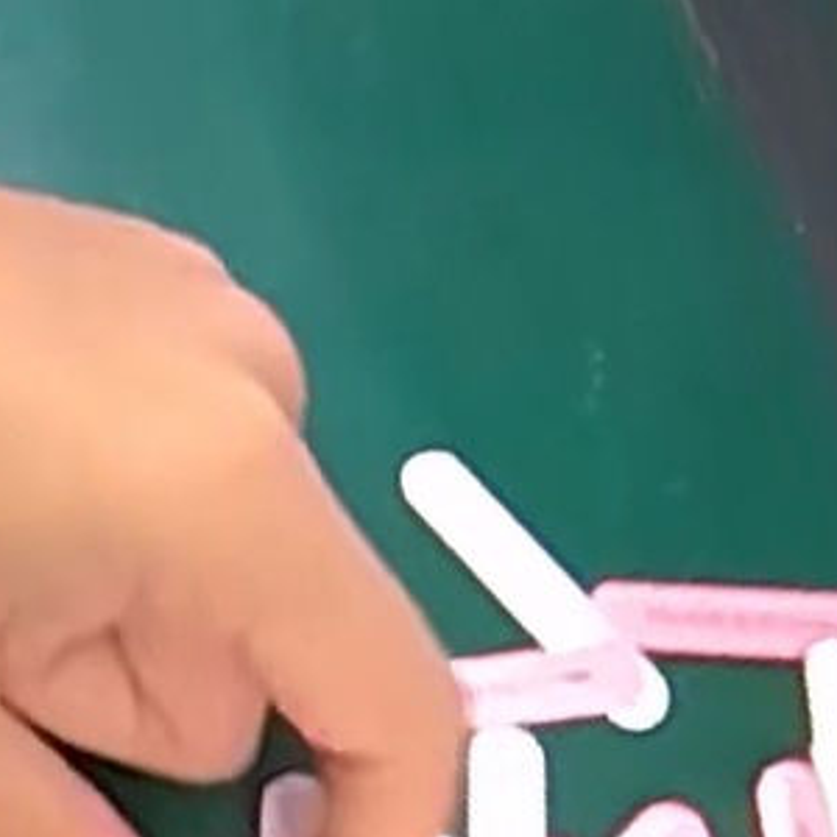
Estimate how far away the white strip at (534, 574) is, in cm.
29.4
